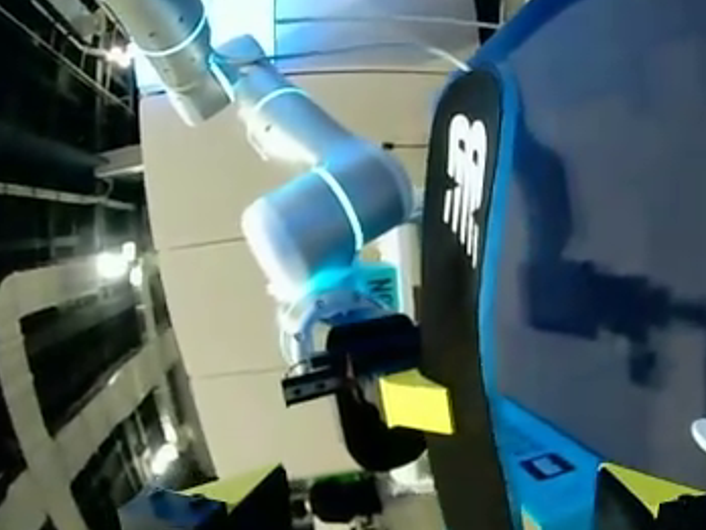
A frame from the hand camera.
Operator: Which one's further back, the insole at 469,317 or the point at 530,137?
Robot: the point at 530,137
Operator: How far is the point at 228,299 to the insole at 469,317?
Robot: 221.9 centimetres
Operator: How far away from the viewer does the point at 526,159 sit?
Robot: 57.8 centimetres
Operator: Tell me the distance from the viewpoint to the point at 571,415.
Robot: 50.2 centimetres
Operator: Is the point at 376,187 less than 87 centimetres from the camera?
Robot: yes
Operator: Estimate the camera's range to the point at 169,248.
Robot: 214.4 centimetres
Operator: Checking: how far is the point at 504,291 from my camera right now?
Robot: 69.3 centimetres
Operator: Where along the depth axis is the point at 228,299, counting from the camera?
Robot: 224.4 centimetres
